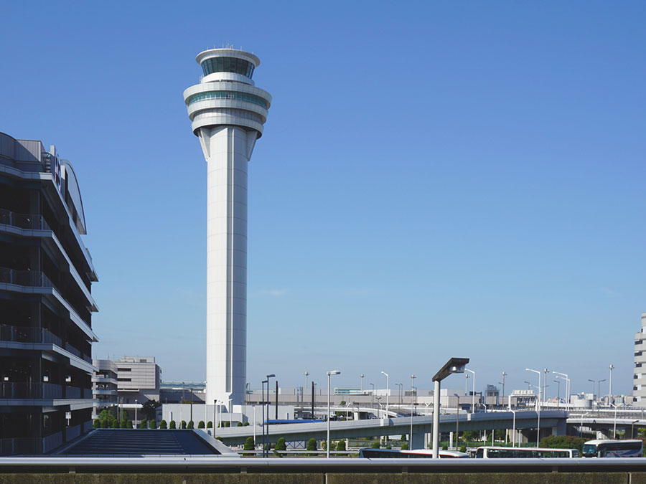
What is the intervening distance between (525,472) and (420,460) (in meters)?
2.17

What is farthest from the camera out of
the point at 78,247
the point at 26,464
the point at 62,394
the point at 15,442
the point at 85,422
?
the point at 85,422

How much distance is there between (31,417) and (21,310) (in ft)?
27.0

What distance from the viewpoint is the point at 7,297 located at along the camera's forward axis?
1801 inches

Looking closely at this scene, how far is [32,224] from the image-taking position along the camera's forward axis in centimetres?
4606

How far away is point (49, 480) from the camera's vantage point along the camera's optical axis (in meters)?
14.1

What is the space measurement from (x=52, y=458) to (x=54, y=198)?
131 ft

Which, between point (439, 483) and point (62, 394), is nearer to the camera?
point (439, 483)

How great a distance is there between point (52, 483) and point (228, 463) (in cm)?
326

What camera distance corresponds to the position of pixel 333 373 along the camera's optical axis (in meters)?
66.0

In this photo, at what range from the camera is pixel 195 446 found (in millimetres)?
53344

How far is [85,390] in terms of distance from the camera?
7481cm

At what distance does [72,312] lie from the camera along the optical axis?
5834cm

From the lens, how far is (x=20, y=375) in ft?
184

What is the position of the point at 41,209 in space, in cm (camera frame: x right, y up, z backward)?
(-1841, 216, -5000)

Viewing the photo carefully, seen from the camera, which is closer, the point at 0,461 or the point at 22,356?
the point at 0,461

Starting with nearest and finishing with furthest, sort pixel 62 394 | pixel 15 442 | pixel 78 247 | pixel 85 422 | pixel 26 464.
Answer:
pixel 26 464, pixel 15 442, pixel 62 394, pixel 78 247, pixel 85 422

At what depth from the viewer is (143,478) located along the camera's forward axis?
14391 millimetres

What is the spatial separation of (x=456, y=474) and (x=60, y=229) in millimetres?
49376

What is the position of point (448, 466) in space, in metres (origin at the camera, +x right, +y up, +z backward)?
(2.48, -4.42, -15.01)

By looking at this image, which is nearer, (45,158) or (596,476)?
(596,476)

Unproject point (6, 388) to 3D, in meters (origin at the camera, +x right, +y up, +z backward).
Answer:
(-18.62, -8.65, -44.84)

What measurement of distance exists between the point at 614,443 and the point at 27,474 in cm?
7487
